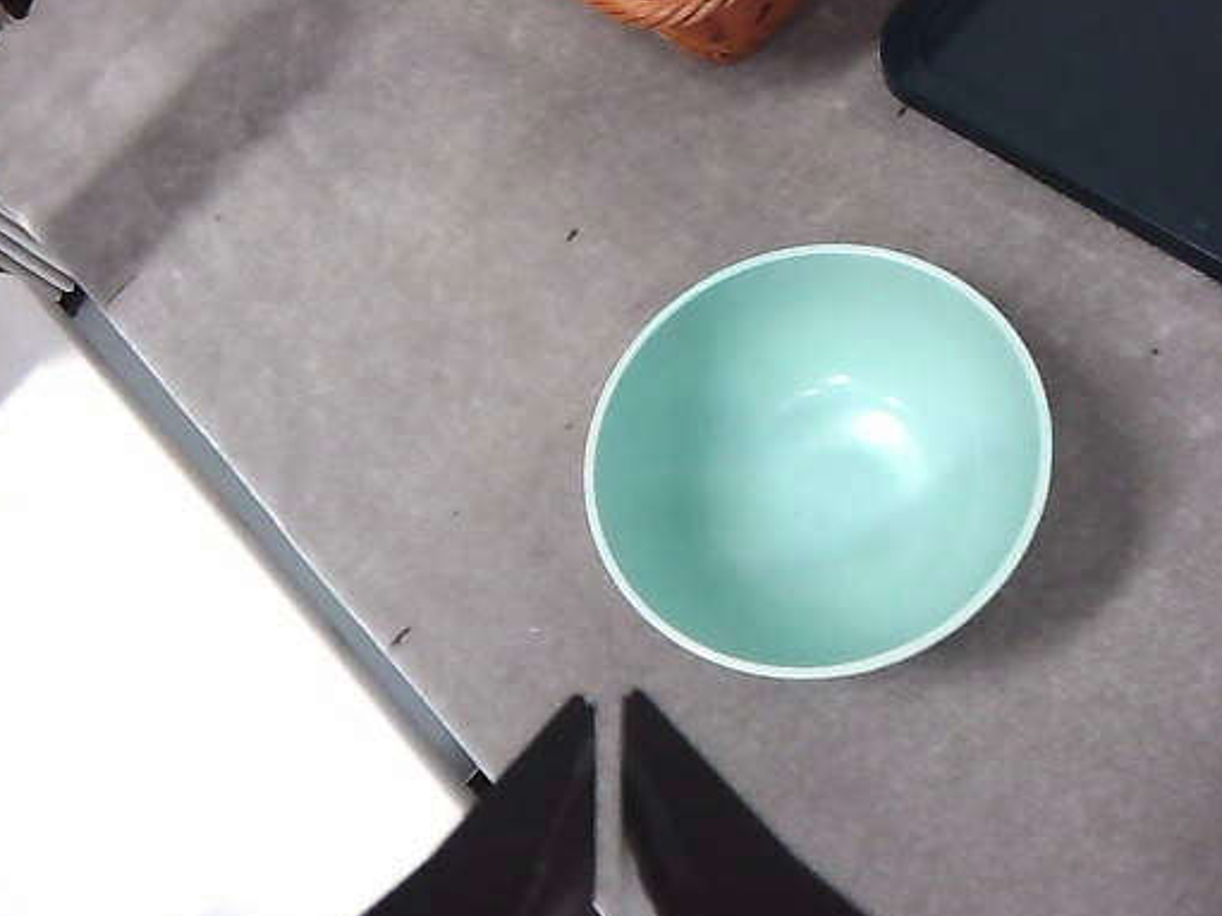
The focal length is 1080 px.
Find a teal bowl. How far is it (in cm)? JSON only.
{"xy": [819, 455], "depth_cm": 33.6}
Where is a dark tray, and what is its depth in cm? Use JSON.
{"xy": [1144, 53], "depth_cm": 34.0}
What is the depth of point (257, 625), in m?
0.386
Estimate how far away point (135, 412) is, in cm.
44.5
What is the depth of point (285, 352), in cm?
42.6
